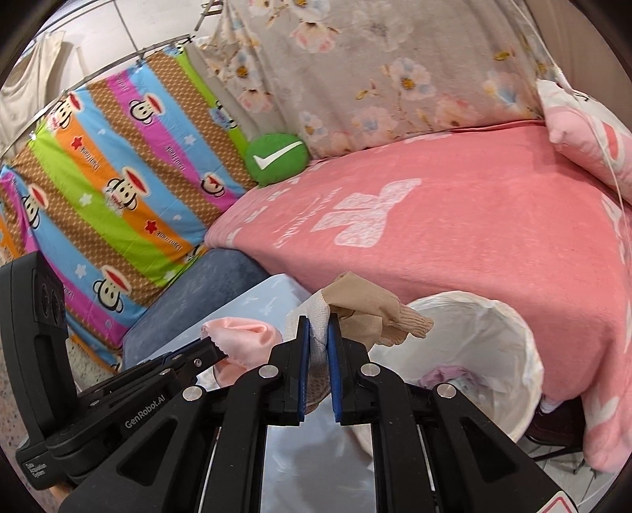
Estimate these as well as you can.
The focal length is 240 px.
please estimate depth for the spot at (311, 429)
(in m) 0.271
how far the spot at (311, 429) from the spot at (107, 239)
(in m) 1.105
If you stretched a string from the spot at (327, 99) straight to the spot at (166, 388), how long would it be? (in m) 1.120
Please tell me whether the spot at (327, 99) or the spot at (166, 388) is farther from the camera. spot at (327, 99)
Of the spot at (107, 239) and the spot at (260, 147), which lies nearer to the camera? spot at (107, 239)
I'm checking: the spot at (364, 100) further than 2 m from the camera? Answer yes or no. No
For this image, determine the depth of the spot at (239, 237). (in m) 0.880
